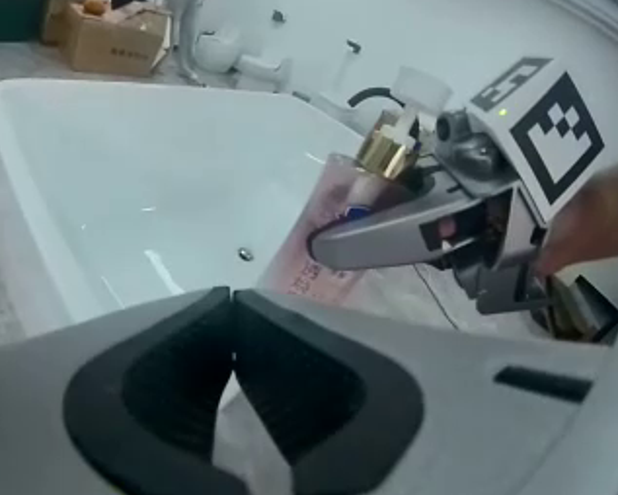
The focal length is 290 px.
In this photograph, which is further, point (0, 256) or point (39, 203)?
point (0, 256)

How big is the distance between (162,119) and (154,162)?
17.3 cm

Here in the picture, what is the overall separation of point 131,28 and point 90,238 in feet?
6.722

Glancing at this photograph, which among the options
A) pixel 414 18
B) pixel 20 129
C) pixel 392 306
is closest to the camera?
pixel 20 129

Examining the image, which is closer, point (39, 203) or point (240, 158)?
point (39, 203)

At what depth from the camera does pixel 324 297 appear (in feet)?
0.748

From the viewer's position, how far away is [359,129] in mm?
3504

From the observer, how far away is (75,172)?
0.653m

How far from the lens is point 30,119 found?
442 millimetres

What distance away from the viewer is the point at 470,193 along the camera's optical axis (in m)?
0.170

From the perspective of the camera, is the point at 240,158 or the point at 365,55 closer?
the point at 240,158

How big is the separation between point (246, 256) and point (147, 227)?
0.407m

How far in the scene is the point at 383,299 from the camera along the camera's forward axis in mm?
1649

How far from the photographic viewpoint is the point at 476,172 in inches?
6.93

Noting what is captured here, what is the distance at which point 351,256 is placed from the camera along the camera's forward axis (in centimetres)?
18.5

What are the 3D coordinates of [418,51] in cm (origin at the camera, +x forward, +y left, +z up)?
(284.9, -136.5, 208.7)

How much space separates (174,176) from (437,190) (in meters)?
1.071

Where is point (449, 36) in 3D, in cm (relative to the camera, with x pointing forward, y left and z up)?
(265.4, -170.0, 215.1)

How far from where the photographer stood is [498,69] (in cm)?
265.5

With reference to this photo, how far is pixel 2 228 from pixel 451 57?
3829 mm

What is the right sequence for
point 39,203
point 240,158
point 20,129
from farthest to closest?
point 240,158 → point 20,129 → point 39,203

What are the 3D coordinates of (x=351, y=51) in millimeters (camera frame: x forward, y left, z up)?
(3093, -640, 2310)

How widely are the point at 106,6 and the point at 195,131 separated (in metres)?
2.093
